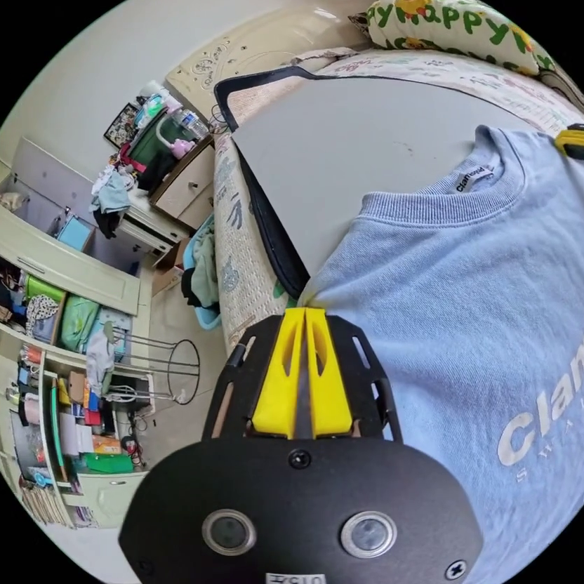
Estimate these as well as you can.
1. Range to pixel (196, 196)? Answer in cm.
123.1 centimetres
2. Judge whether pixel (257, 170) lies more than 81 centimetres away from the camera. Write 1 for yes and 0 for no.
0
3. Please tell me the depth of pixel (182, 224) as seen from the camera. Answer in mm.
1426 millimetres
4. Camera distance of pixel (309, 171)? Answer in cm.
29.5 centimetres
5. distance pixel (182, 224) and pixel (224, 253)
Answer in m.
1.350 metres
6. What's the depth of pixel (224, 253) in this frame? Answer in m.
0.403 metres
